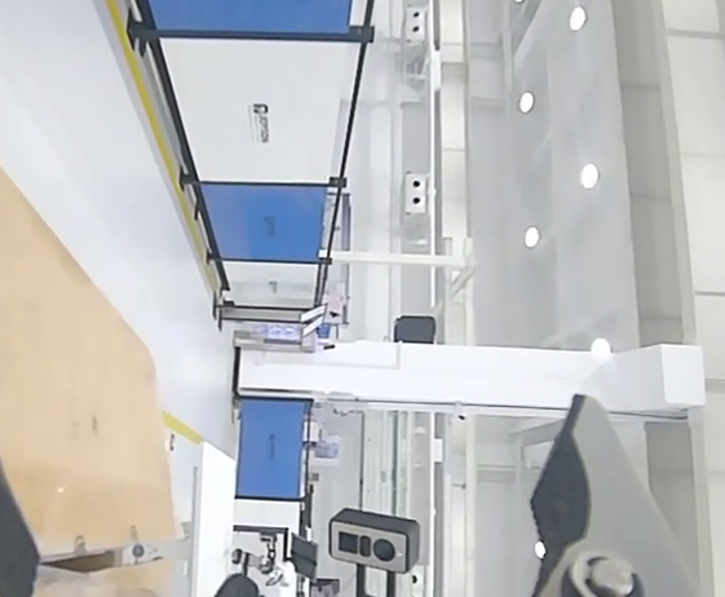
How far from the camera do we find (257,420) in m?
7.451

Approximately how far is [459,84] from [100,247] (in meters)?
6.838

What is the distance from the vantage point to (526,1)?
339.79 inches

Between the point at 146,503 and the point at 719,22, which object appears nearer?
the point at 146,503

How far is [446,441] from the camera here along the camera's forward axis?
7.959 m

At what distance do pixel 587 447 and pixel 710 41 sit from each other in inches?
312.61

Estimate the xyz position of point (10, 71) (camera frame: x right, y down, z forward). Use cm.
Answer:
(-103.8, -68.5, 176.3)

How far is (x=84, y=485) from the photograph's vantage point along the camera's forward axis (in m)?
0.203

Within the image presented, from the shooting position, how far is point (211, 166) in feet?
13.676

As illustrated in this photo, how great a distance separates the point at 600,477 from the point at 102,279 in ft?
9.276

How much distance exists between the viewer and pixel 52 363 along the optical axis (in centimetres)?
20.0

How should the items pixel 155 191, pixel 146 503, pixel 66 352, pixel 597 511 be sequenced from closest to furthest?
pixel 597 511
pixel 66 352
pixel 146 503
pixel 155 191

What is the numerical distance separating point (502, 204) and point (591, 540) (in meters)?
8.562

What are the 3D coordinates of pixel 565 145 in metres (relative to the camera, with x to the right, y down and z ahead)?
(2.335, -1.766, 7.872)

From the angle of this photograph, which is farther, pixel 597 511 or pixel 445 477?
pixel 445 477

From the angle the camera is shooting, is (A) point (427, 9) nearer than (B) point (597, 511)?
No

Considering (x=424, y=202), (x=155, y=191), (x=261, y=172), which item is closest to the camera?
(x=155, y=191)

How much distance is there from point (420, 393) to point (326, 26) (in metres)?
4.369

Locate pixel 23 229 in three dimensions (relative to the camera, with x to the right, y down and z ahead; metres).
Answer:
(-0.112, -0.024, 0.195)

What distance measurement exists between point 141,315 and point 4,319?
11.030 feet

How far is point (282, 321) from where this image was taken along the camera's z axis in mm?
7071

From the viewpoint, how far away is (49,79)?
205.7cm

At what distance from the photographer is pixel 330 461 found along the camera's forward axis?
795.3 centimetres
